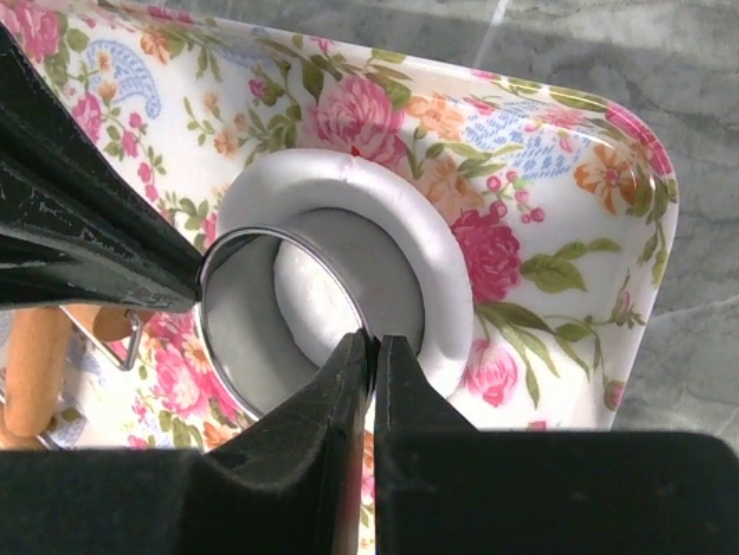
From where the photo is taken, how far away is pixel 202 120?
199 millimetres

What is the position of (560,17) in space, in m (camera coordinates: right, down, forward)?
(0.042, -0.057, 0.130)

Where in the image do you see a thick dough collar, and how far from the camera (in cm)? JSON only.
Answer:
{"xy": [432, 239], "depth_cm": 15.2}

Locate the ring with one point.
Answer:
(309, 303)

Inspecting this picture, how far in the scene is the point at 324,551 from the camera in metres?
0.058

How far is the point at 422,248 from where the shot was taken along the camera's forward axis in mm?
154

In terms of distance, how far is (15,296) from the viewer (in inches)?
6.11

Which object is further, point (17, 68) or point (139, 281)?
point (139, 281)

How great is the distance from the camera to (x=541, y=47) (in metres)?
0.134

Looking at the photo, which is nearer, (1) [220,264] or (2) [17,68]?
(2) [17,68]

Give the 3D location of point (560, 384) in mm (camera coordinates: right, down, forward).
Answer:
(50, 28, 156)

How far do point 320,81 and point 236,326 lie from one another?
74mm

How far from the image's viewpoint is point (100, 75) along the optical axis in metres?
0.220

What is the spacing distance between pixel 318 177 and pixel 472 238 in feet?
0.147

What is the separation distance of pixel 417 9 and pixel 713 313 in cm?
10.1

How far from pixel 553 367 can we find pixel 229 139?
4.78 inches

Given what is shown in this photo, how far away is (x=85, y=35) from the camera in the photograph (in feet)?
0.713

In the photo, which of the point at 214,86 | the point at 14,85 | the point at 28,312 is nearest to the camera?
the point at 14,85

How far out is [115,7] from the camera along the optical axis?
191mm
